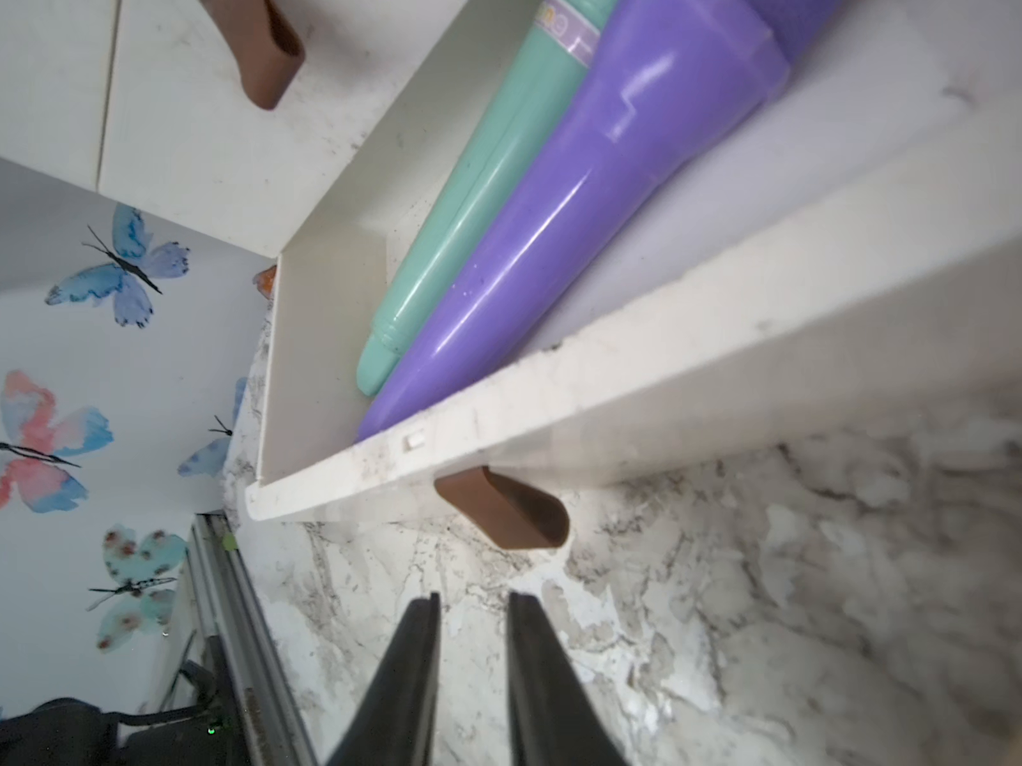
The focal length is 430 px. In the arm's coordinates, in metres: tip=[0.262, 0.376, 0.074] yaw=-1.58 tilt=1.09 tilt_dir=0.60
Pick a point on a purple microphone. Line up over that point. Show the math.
Purple microphone: at (573, 232)
Where the gripper would land: (620, 602)
Offset right in the picture ≈ 0.020 m, after correcting for the viewing angle (in raw pixels, the point is left of the landing spot)
Offset up in the picture ≈ 0.101 m
Picture right, in the arm's axes = (cos(yaw), sin(yaw)) = (cos(-1.58), sin(-1.58)) = (-0.009, -1.000)
Picture up, in the arm's axes = (-sin(yaw), cos(yaw)) = (1.000, -0.009)
Move = offset right × picture right + offset up × picture up = 0.020 × (-0.009, -1.000) + 0.101 × (1.000, -0.009) = (0.101, -0.021) m
Target = tip + move = (0.262, 0.376) + (0.101, -0.021) = (0.363, 0.355) m
Length of the move = √(0.101² + (-0.021)²) = 0.103 m
Lined up before moving (within 0.02 m)? 0.103 ≥ 0.02, so no
